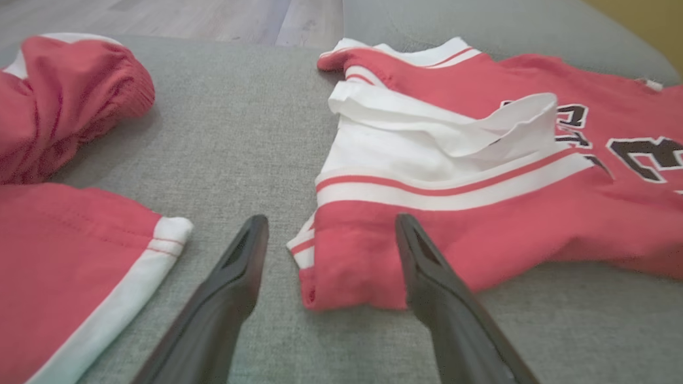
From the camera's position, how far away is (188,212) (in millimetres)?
148

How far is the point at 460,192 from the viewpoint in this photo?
156mm

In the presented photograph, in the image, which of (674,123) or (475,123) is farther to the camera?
(674,123)

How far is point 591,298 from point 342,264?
4.59 inches

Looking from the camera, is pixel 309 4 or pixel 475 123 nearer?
pixel 475 123

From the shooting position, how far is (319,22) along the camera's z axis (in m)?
1.403

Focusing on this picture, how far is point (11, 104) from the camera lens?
0.127 m

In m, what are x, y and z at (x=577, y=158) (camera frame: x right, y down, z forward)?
(0.127, -0.018, 0.172)

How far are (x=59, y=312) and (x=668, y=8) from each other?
1010mm

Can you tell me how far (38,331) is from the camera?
9.3 cm

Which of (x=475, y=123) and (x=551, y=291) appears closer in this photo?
(x=551, y=291)

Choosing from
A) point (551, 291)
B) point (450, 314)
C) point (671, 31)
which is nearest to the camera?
point (450, 314)

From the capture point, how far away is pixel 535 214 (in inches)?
5.81

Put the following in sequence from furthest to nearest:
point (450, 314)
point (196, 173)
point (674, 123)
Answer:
point (674, 123)
point (196, 173)
point (450, 314)

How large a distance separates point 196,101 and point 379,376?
20.0cm

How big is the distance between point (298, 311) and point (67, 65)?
0.160 m

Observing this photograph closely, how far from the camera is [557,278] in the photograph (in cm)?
14.7

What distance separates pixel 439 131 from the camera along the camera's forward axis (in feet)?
0.558

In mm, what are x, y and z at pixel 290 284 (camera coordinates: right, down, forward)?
(-21, 38, 130)

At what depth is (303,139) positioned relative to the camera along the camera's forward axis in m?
0.196

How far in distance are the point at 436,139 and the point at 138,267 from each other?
0.488 ft

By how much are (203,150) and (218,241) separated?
6.5cm

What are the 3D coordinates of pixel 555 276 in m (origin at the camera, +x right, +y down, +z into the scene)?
(0.099, 0.039, 0.148)
